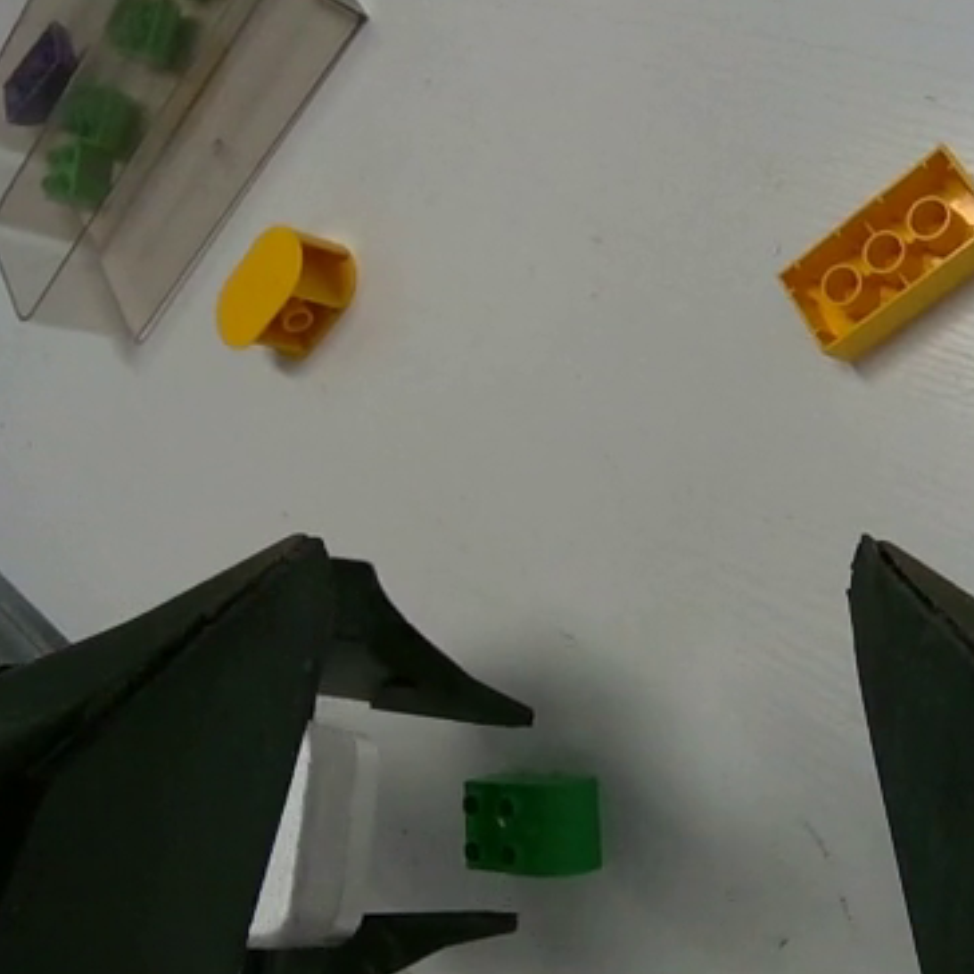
### Looking from the camera, on which side of the green lego at <531, 820> would you find the orange lego at <929, 231>, left or right?
Right

### If you read the photo like a line of English text, does the orange lego at <929, 231> come before or after the middle?
After

